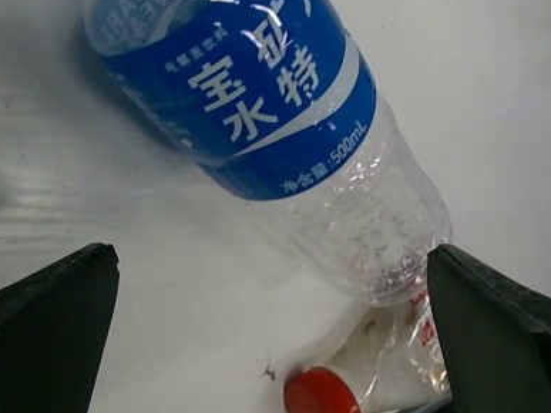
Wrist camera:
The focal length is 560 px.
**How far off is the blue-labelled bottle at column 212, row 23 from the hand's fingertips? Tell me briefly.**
The gap is 0.061 m.

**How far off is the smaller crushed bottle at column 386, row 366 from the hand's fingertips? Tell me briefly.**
The gap is 0.184 m.

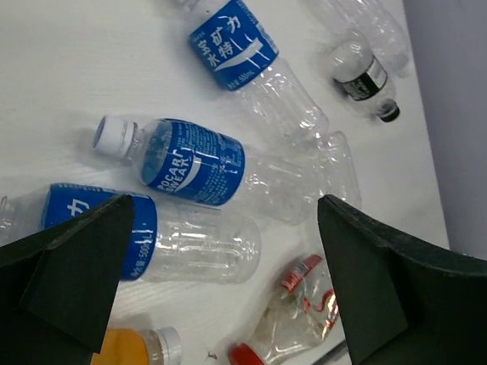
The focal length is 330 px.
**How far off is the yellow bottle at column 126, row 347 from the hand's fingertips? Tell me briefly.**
The gap is 0.141 m.

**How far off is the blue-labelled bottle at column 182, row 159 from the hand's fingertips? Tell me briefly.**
The gap is 0.104 m.

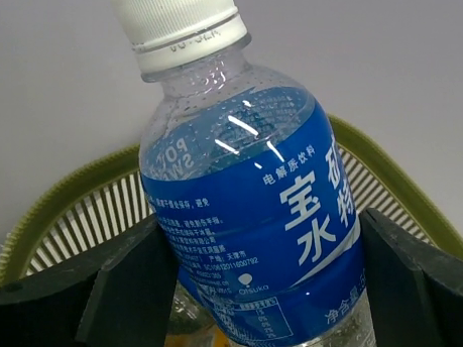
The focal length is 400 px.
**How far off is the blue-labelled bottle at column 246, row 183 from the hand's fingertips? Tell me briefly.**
The gap is 0.052 m.

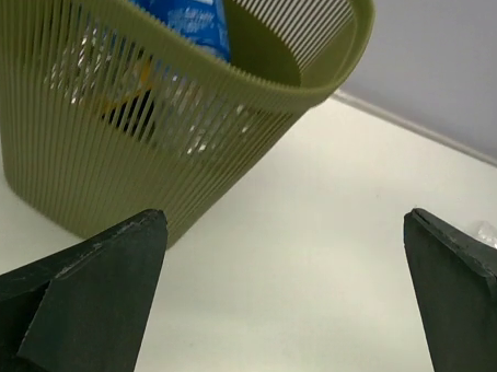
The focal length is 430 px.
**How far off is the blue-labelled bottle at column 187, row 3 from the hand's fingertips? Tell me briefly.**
The gap is 0.241 m.

